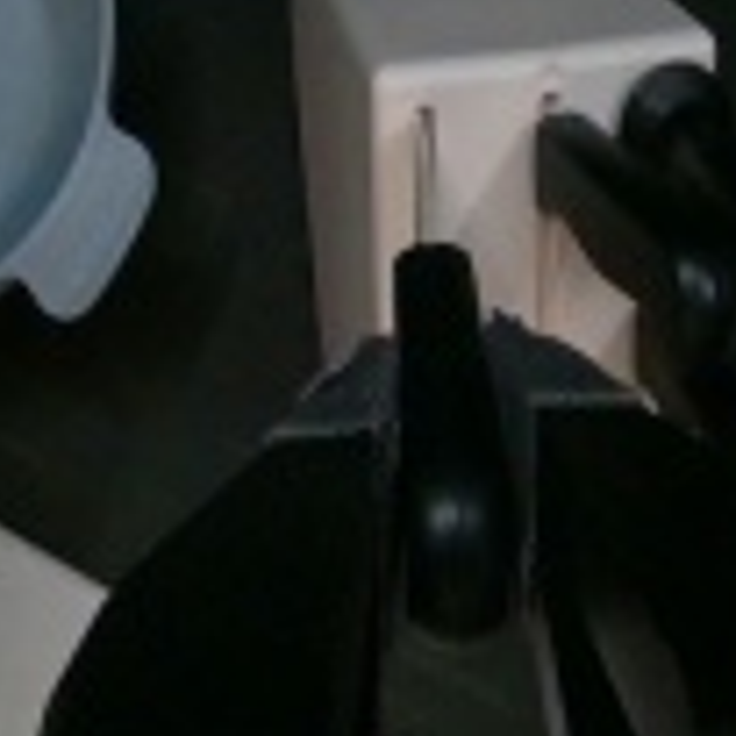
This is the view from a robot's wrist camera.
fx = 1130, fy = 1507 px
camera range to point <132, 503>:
339 mm
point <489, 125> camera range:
225 mm
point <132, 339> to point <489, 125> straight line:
155 mm
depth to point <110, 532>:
337 mm
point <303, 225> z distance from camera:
352 mm
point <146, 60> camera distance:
351 mm
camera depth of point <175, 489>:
341 mm
